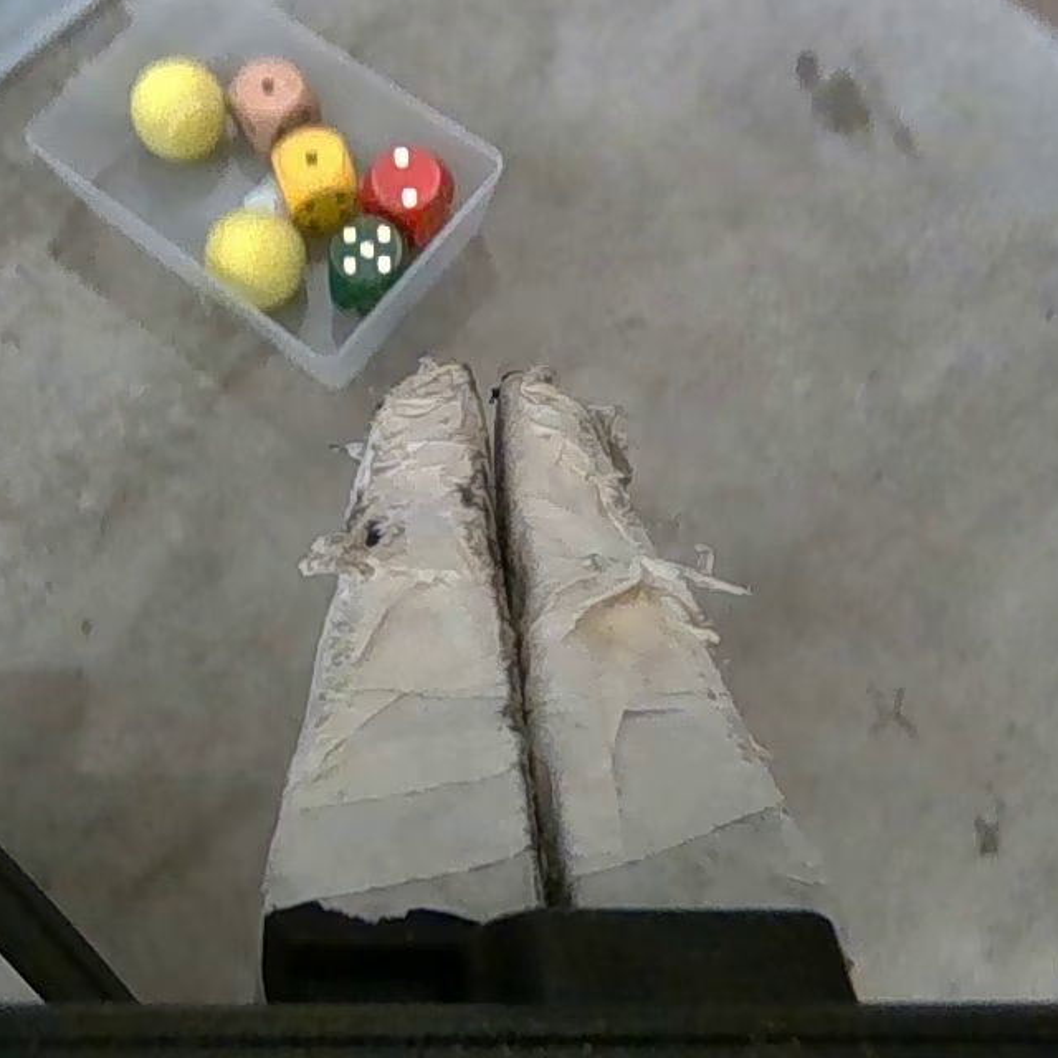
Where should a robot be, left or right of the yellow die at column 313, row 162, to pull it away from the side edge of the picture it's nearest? right
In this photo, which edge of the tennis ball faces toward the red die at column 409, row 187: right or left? right
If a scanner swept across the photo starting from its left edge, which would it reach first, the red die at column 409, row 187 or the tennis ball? the tennis ball
